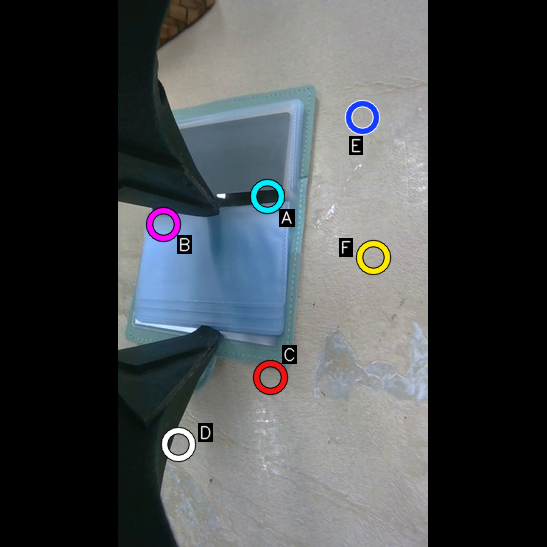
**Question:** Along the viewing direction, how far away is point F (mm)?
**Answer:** 139 mm

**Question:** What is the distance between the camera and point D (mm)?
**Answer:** 152 mm

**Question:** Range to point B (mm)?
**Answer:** 177 mm

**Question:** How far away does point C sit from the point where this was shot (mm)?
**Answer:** 143 mm

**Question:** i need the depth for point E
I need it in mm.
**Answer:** 155 mm

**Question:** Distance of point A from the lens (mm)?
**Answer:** 160 mm

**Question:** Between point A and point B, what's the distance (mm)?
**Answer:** 69 mm

